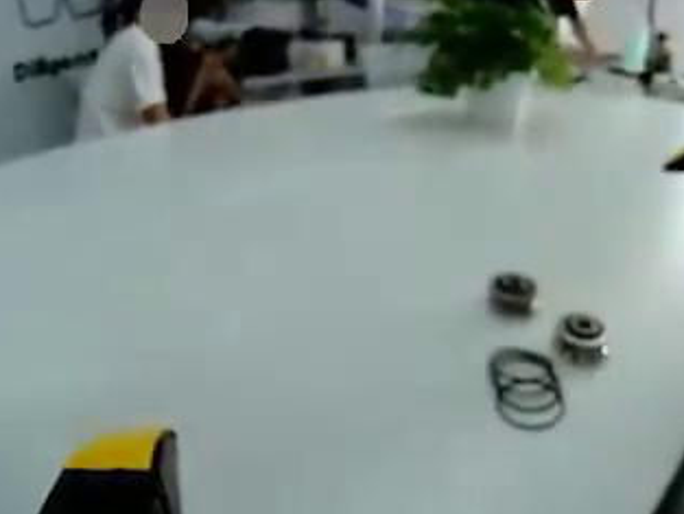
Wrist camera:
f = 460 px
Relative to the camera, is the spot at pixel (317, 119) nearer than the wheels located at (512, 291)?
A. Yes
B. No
B
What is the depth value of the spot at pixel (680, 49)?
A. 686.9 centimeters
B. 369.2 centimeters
B
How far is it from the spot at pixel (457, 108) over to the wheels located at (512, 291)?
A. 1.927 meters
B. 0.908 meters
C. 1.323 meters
B
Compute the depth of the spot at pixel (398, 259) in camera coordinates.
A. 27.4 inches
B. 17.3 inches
B
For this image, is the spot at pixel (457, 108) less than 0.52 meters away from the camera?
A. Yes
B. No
B
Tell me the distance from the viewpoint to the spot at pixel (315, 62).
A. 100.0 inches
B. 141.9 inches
A
